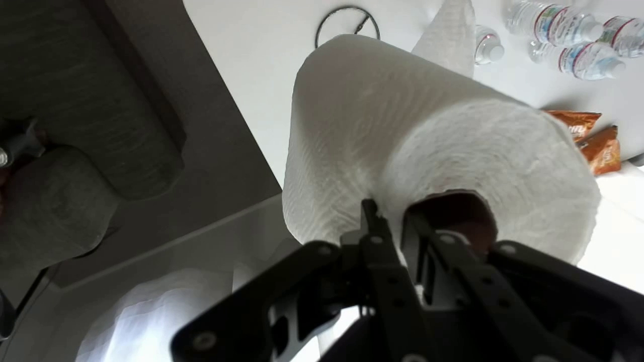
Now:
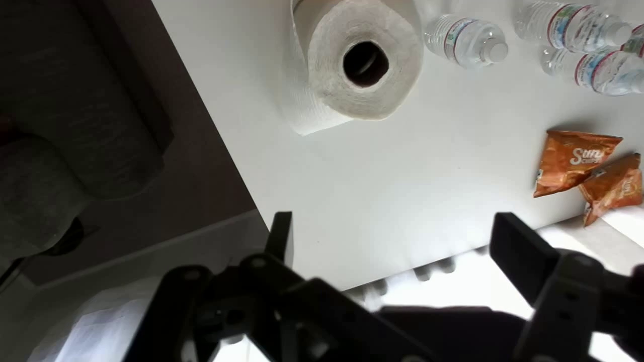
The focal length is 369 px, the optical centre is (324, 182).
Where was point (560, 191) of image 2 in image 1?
hidden
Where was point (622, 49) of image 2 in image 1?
[596, 41]
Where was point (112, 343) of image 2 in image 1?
[159, 329]
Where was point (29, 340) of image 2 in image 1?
[64, 338]
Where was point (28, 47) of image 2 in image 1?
[60, 65]
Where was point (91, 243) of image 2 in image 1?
[111, 243]
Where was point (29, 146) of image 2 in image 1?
[65, 156]
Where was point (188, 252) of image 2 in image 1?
[207, 245]
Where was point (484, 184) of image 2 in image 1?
hidden
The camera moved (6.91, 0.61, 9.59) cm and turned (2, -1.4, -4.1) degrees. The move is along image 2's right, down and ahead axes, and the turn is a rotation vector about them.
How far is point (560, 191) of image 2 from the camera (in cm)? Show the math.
Match in image 1: hidden, so can't triangulate
Depth by eye ~ 81.8 cm
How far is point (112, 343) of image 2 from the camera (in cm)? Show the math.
Match in image 1: (159, 329)
Lens distortion: small
With the camera's turn undone = (159, 329) rotated by (-2, 1.4, 4.1) degrees = (157, 330)
Shift in x = 157 - 112 = 45 px
Pixels from centre = 157 - 324 = -167 px
Depth = (focal length * move right - pixels from centre * move ahead) / shift = (369 * 6.91 - (-167) * 9.59) / 45 = (2549.79 - (-1601.53)) / 45 = 4151.32 / 45 = 92.3 cm
